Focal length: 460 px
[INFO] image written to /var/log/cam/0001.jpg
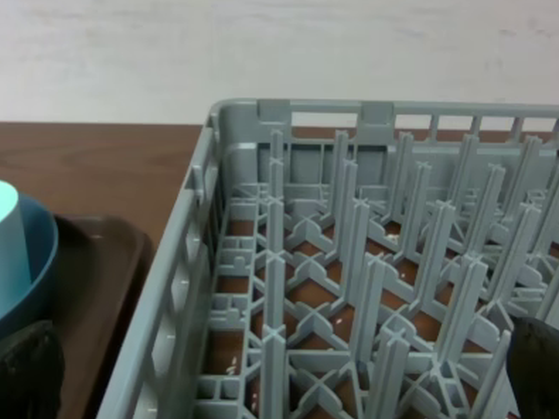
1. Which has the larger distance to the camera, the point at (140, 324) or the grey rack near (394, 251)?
I think the grey rack near (394, 251).
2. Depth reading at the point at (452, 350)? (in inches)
Close to 10.8 in.
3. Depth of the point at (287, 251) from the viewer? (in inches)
Close to 14.9 in.
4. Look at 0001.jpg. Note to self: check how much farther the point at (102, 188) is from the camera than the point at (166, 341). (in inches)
Around 10.2 in deeper.
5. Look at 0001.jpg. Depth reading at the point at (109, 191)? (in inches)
Around 18.3 in.
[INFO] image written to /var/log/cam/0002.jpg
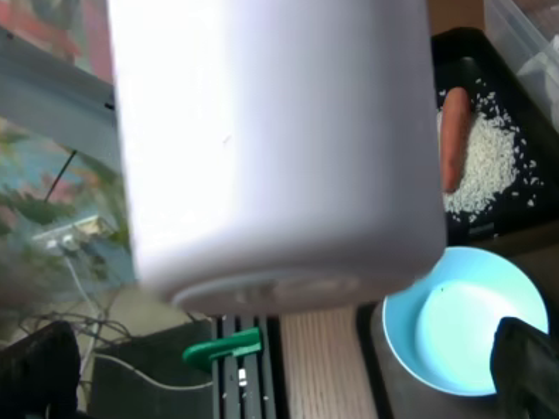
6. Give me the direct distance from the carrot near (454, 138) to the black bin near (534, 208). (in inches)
Approximately 4.2 in.
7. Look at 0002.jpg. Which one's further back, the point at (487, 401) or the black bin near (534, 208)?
The black bin near (534, 208) is further away.
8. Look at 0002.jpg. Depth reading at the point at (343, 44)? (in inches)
About 3.0 in from the camera.
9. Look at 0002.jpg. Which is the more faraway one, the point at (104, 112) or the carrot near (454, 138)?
I'd go with the carrot near (454, 138).
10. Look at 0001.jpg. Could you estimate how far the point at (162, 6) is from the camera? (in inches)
21.0 in or so.
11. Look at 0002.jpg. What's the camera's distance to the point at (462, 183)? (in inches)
Maybe 18.7 in.
